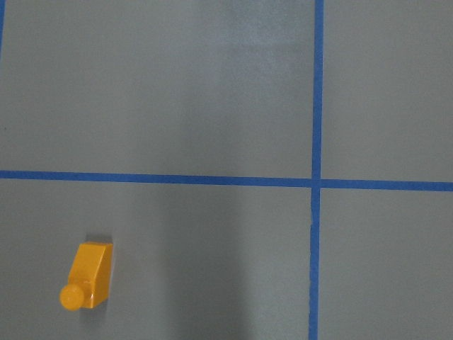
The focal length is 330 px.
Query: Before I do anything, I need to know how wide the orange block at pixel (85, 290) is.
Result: 44 mm
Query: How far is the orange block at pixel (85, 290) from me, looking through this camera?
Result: 341 mm
